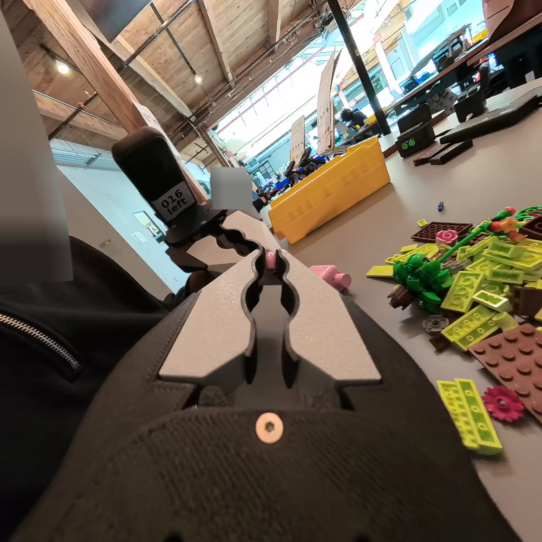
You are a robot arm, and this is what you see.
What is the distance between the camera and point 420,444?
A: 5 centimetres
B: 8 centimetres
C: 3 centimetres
A
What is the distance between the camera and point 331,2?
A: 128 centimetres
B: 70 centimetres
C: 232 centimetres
A
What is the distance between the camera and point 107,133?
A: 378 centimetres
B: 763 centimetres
A
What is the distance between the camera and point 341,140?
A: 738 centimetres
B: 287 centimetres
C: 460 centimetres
C
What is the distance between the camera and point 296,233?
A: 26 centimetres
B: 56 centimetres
B
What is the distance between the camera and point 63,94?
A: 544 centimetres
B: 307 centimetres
B
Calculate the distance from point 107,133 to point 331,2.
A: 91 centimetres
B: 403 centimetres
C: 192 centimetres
B
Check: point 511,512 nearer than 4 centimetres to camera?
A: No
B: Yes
A
